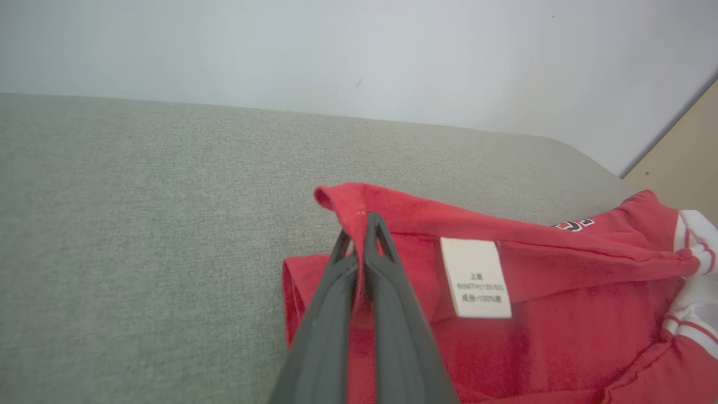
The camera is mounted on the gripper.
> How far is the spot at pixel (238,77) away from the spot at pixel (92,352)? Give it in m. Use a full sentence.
The vector from the spot at pixel (238,77) to the spot at pixel (92,352) has a length of 0.431 metres.
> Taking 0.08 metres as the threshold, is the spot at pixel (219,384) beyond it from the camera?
Yes
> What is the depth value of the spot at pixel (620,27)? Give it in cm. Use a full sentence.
The spot at pixel (620,27) appears at a camera distance of 59.0 centimetres.
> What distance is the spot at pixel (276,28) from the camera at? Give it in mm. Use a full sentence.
The range from the camera to the spot at pixel (276,28) is 401 millimetres.
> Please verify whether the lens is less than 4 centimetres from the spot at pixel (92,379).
No
